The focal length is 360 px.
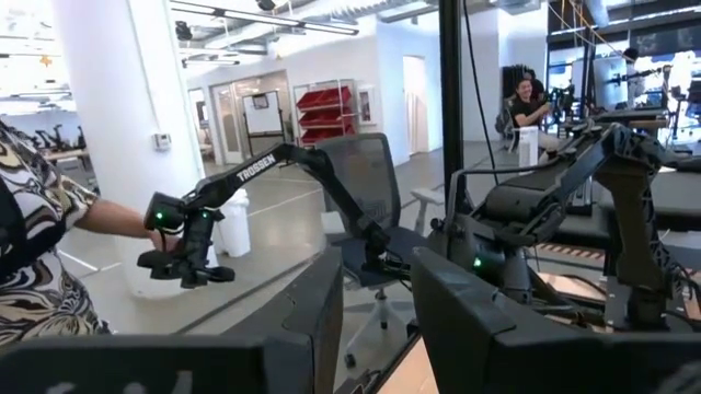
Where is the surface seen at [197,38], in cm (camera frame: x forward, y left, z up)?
(542.0, 231.3, 247.3)

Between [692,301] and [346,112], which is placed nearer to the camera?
[692,301]

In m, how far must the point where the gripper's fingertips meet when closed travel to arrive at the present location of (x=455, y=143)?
0.69

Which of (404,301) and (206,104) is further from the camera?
(206,104)

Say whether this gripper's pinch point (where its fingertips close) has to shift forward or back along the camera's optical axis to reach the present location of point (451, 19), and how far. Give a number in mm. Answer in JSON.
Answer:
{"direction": "forward", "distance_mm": 584}

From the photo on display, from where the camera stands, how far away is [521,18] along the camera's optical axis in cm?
484.4

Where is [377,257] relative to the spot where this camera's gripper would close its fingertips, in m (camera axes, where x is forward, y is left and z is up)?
(0.898, -0.072, -0.147)

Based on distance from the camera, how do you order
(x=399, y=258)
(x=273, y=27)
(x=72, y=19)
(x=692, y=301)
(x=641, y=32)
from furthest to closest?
(x=273, y=27) > (x=641, y=32) > (x=72, y=19) > (x=399, y=258) > (x=692, y=301)

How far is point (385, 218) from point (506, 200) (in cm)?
176.3

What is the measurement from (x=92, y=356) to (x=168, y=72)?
3.02 m

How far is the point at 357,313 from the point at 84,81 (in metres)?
2.30

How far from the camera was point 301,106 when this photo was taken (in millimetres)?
5552

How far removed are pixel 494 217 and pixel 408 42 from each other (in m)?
6.13

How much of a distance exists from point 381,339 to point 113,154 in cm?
213.2

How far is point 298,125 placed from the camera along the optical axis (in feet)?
18.78

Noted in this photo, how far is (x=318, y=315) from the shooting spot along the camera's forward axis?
0.210ft

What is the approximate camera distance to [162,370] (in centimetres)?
3.5

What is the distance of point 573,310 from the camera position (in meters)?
0.72

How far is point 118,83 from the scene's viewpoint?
2.32 meters

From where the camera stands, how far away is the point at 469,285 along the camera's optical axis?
7.8cm

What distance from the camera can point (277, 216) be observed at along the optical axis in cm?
438.8

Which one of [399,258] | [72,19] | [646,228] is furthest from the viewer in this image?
[72,19]

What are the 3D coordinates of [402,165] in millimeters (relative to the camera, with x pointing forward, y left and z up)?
(5708, -873, 541)

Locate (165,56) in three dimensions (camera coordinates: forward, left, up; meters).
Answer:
(2.575, 1.332, 1.048)

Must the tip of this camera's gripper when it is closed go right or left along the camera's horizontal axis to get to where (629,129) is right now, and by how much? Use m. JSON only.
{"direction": "right", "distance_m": 0.355}

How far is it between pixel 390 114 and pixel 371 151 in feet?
12.68

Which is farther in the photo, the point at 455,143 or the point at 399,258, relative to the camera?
the point at 399,258
